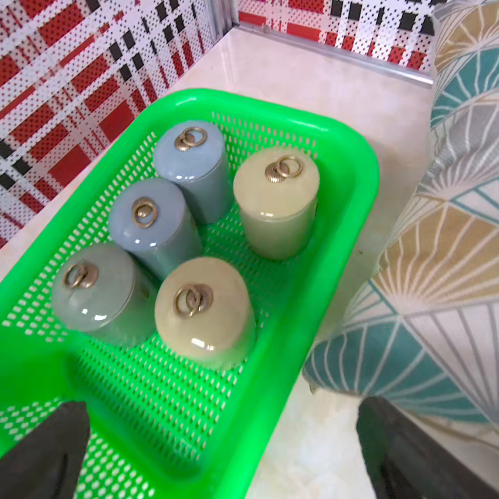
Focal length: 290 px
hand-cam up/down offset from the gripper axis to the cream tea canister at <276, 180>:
28 millimetres up.
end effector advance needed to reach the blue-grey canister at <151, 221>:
196 millimetres.
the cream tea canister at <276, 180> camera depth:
263 millimetres.
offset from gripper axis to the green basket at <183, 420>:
35 millimetres left and 173 millimetres down.
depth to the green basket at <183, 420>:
284 millimetres.
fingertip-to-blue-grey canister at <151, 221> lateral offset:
64 millimetres left.
